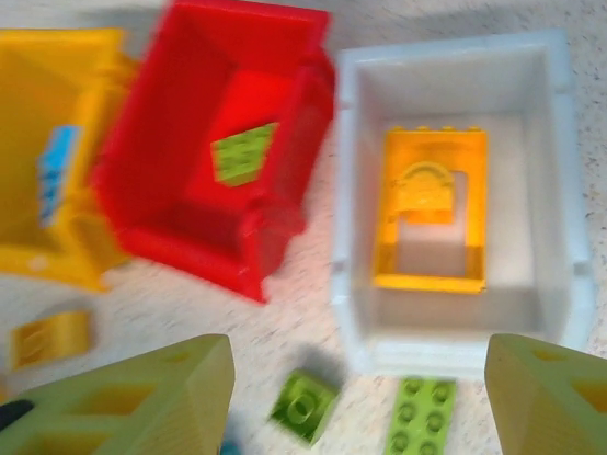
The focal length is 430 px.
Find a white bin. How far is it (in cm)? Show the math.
Location: (351, 204)
Opposite edges: (439, 41), (471, 379)
Apparent span = √((471 − 439)² + (379 − 41)²) = 340 px
Actual span ≈ 18.4 cm
Distance from the camera = focal length × actual span ÷ apparent span = 430 × 18.4 ÷ 340 = 23.3 cm
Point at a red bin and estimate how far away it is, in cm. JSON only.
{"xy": [297, 115], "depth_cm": 24.7}
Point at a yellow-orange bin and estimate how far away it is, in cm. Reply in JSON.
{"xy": [33, 105], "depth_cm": 34.7}
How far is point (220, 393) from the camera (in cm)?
8.6
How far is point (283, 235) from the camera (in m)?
0.279
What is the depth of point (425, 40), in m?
0.324
